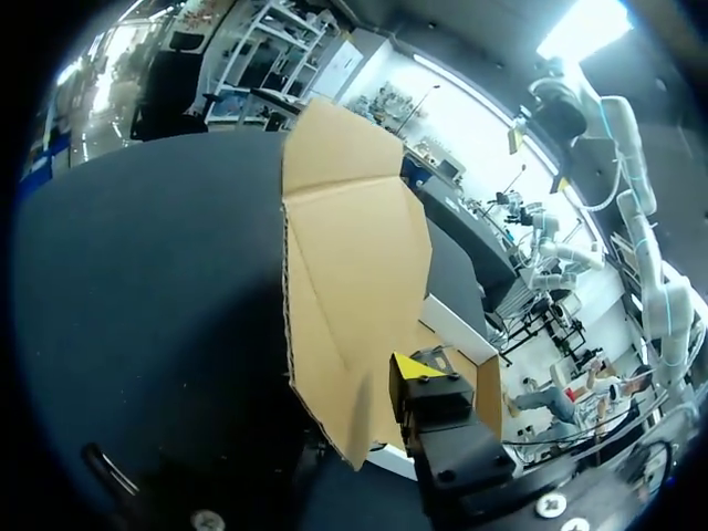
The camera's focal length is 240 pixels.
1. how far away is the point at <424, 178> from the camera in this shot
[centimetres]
387.2
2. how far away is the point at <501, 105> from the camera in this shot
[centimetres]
281.6
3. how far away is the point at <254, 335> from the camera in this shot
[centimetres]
16.7
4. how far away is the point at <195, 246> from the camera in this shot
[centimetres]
18.3
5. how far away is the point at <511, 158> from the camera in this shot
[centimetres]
337.6
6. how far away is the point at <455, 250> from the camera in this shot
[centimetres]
63.3
